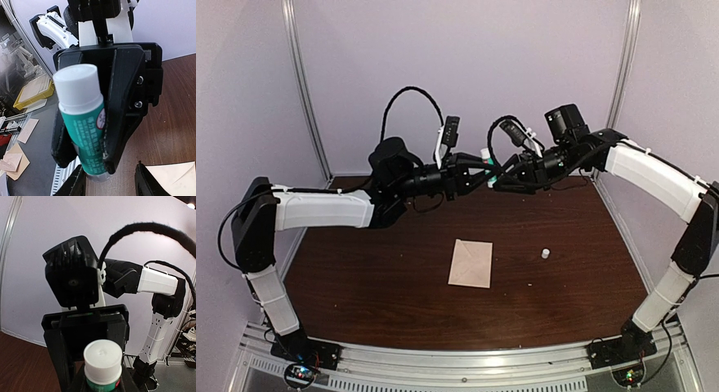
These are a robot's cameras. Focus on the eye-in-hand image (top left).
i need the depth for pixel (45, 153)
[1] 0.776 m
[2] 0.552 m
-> [2] 0.552 m
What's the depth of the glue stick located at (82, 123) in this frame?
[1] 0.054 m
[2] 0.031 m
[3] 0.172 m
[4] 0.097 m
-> [1] 0.054 m
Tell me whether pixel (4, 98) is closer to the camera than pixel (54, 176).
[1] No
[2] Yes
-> [1] No
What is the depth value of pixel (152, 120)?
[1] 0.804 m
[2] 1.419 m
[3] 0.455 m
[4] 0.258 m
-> [3] 0.455 m
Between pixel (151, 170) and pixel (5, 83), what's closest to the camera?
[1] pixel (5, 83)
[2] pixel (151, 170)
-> [2] pixel (151, 170)
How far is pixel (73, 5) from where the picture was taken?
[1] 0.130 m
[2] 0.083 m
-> [2] 0.083 m
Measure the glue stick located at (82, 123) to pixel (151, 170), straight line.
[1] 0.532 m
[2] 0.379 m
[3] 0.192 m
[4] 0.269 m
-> [2] 0.379 m
